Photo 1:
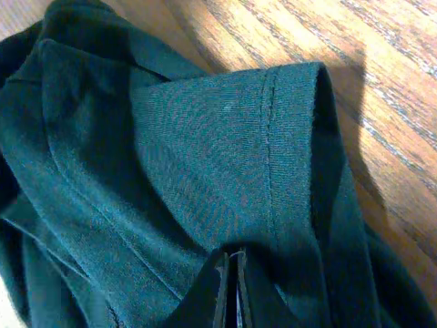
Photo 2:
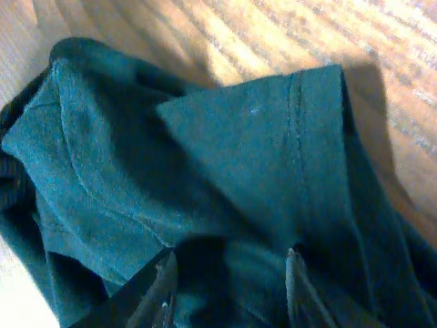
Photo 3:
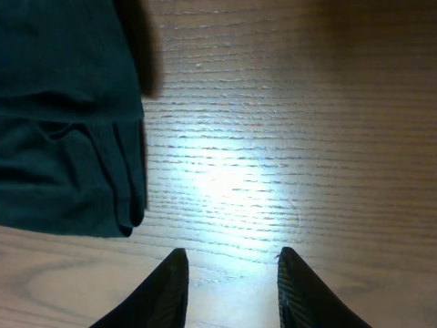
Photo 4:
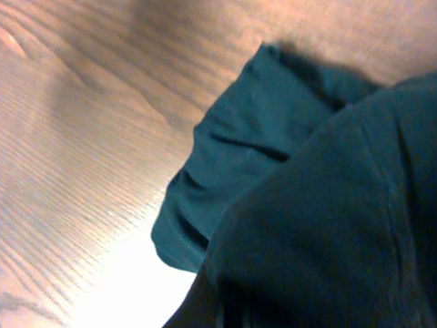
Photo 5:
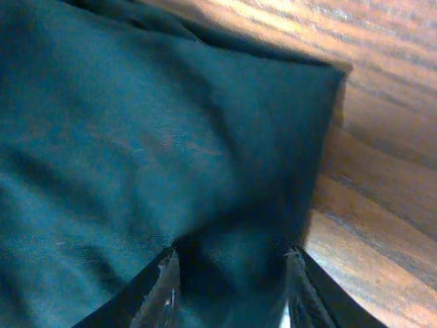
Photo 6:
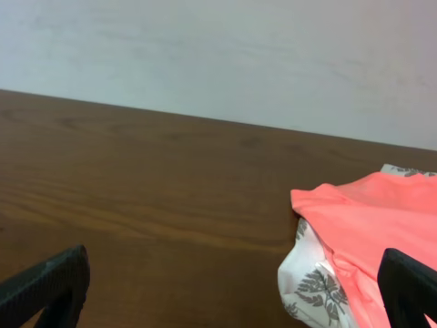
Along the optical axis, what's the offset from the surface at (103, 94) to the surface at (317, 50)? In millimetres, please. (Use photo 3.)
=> -30 mm
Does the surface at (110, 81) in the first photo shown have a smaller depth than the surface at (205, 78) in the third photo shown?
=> yes
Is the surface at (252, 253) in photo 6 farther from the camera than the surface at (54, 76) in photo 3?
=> yes
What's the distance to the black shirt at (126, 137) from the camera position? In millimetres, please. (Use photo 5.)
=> 127 mm
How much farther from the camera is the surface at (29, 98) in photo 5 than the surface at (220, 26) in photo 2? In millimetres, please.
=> 20 mm
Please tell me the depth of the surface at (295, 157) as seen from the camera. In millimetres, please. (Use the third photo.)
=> 158 mm
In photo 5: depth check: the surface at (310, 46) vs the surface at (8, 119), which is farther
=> the surface at (8, 119)
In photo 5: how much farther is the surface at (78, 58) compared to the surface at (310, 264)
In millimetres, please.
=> 46 mm
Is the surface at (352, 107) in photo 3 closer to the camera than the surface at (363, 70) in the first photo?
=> no
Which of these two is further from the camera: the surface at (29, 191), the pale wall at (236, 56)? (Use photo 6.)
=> the pale wall at (236, 56)
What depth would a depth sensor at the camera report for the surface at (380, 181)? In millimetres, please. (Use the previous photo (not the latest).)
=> 107 mm
